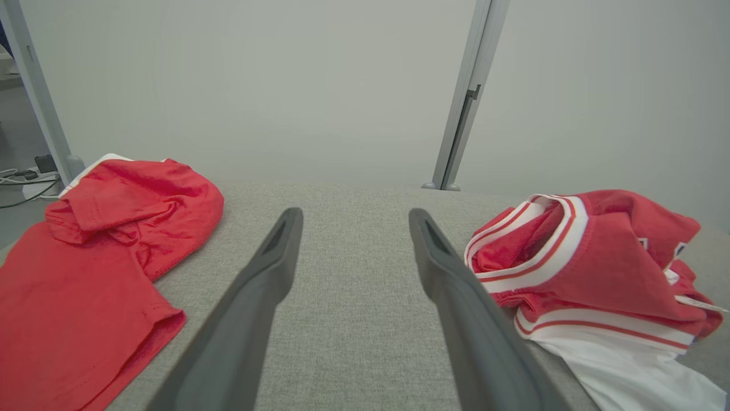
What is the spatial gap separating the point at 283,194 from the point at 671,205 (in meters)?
1.129

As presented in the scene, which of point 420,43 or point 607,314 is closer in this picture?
point 607,314

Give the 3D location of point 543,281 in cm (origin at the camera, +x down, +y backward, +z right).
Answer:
(6.3, -20.6, 13.4)

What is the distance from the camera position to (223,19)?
59.2 centimetres

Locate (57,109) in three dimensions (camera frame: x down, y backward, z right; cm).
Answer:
(-22.9, -68.4, -80.6)

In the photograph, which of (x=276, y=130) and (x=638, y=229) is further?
(x=276, y=130)

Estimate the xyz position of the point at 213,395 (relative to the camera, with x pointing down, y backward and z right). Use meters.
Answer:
(0.038, -0.051, -0.029)

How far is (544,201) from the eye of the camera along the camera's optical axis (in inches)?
11.74

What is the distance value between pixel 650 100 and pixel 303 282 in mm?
932

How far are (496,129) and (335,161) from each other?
16.85 inches

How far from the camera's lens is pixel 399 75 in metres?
0.646

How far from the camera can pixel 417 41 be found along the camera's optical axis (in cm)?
61.3

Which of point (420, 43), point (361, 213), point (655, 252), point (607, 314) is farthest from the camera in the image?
point (420, 43)

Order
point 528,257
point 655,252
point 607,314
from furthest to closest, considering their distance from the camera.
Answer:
point 528,257 → point 607,314 → point 655,252

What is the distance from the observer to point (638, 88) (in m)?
0.651

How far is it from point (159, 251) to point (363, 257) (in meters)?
0.195

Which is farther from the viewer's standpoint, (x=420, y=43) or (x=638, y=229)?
(x=420, y=43)

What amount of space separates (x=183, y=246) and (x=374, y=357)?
0.205 metres

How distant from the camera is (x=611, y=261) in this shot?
180 mm

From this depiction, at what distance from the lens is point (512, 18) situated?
1.946 ft

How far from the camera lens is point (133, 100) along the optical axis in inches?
26.51

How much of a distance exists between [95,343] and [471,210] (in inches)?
16.40

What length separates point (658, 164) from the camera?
2.440ft
